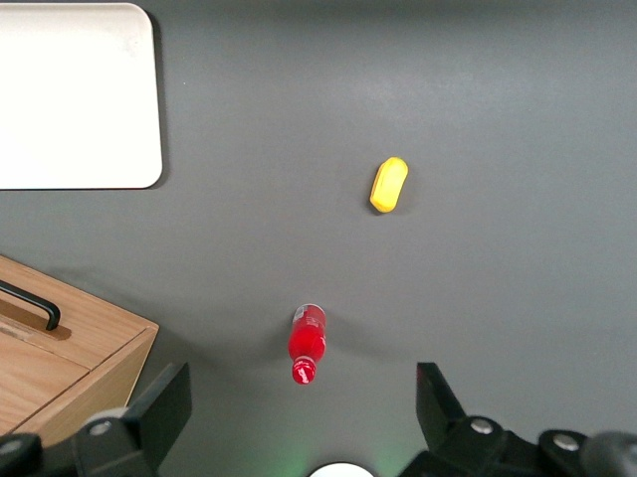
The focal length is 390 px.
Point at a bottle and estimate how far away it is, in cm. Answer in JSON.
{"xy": [306, 345], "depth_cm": 49.7}
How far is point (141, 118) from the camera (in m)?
0.58
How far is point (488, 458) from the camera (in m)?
0.08
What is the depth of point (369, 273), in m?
0.62
